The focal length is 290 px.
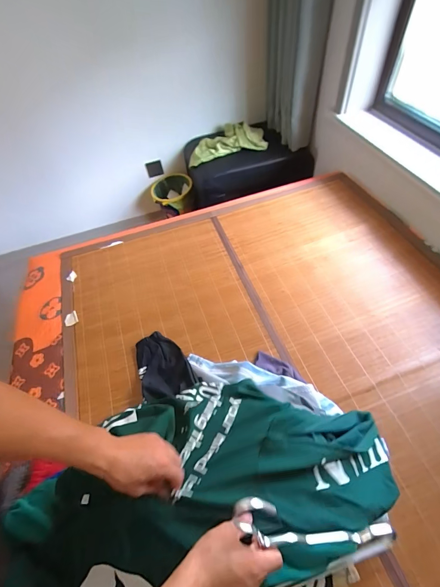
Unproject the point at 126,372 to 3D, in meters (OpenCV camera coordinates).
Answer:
(-0.260, 0.219, 0.809)

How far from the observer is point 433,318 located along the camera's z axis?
2.789ft

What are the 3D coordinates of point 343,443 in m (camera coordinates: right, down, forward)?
(0.223, 0.271, 0.525)

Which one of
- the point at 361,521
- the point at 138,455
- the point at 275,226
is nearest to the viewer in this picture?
the point at 138,455

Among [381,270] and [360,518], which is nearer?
[360,518]

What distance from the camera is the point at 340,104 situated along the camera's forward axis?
144.7cm

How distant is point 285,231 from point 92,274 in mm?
723

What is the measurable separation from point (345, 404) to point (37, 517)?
71.1 centimetres

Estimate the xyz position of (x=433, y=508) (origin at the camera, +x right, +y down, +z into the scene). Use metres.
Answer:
(0.437, 0.440, 0.597)

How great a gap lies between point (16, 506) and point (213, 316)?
61.0 cm

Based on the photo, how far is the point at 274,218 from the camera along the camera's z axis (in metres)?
1.15

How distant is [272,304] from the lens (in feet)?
2.99

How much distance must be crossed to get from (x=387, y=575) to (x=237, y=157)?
5.029 ft

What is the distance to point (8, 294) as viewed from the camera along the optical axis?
5.325ft

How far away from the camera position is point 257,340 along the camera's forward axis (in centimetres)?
83.2

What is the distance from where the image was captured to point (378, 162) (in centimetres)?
129.3

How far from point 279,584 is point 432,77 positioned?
6.370 feet

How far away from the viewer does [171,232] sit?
113.2cm

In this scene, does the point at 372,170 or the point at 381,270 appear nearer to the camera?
the point at 381,270

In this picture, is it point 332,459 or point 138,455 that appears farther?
point 332,459

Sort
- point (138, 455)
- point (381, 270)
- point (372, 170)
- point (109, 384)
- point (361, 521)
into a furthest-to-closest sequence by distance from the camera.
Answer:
point (372, 170)
point (381, 270)
point (109, 384)
point (361, 521)
point (138, 455)

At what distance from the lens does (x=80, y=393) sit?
0.79 metres

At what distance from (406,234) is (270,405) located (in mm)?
845
